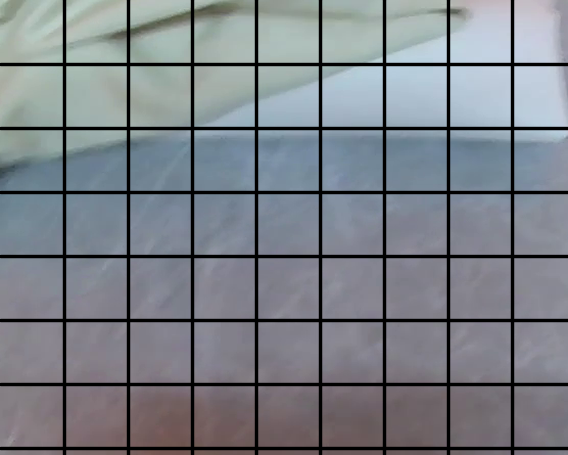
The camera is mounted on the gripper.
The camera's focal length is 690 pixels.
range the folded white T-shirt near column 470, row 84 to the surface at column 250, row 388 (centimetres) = 11.5
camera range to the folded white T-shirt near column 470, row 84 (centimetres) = 20.9
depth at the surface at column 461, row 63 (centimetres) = 20.9
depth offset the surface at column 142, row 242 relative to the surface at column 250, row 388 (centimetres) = 3.3
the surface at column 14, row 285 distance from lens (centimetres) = 21.6
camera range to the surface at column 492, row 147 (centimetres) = 22.2
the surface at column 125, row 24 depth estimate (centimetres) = 20.4
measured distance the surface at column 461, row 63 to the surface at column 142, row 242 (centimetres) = 11.7
